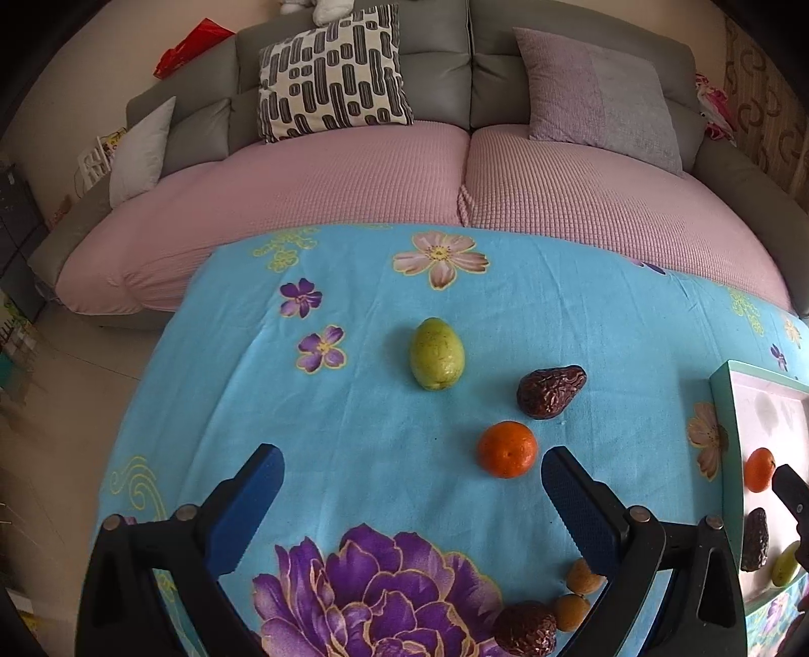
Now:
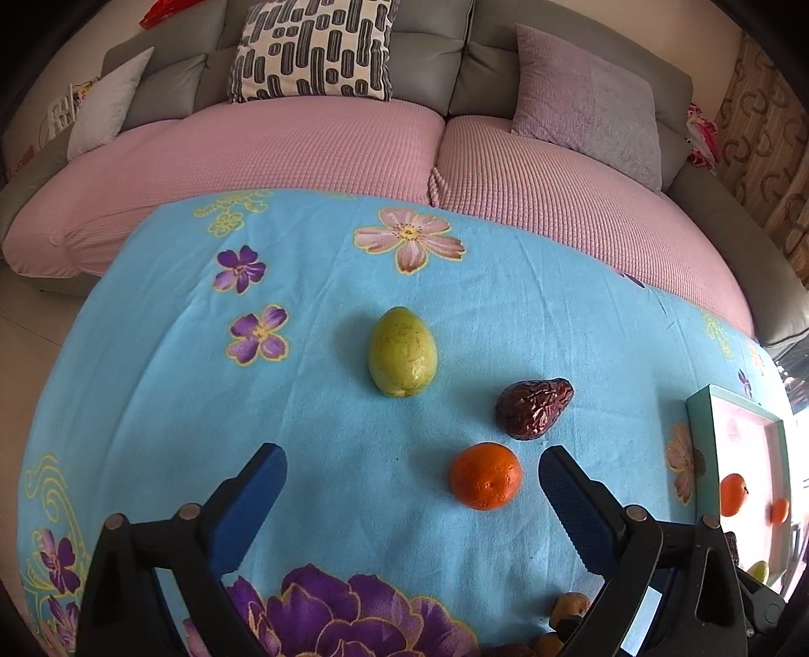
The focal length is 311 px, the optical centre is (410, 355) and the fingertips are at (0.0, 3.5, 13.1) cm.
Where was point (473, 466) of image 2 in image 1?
[492, 439]
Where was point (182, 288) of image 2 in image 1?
[252, 317]
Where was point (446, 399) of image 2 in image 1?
[475, 388]
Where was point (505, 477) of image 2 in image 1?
[520, 447]
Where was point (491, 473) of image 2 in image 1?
[507, 444]
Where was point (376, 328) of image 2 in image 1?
[414, 336]
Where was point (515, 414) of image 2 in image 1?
[530, 397]
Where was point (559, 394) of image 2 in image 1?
[570, 379]
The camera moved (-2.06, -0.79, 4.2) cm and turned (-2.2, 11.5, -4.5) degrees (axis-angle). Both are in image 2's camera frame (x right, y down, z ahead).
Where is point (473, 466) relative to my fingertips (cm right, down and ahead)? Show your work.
In image 1: (492, 439)
Lens distortion: small
Without the rotation = (492, 439) rotated by (2.2, -11.5, 4.5) degrees = (421, 428)
Disparity in x = 421 - 473 = -52 px
Pixels from centre = 421 - 410 = 11 px
Depth = (focal length · move right - pixels from centre · move ahead) / disparity = (311 · (-2.06) - 11 · 4.2) / (-52) = (-640.66 - 46.2) / (-52) = -686.86 / (-52) = 13.2 cm
Right of the camera ≈ 2.8 cm
Down from the camera ≈ 5.0 cm
Offset = (right, down, depth) - fingertips = (2.8, 5.0, 13.2) - (0.0, 3.5, 13.1) = (2.8, 1.5, 0.1) cm
Between the fingers? maybe
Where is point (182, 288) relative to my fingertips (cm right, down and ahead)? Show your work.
In image 1: (252, 317)
Lens distortion: too large to triangulate
Estimated depth ≈ 18.0 cm
Right of the camera ≈ -16.8 cm
Down from the camera ≈ -5.0 cm
Offset = (right, down, depth) - fingertips = (-16.8, -5.0, 18.0) - (0.0, 3.5, 13.1) = (-16.8, -8.5, 4.9) cm
Between the fingers? no
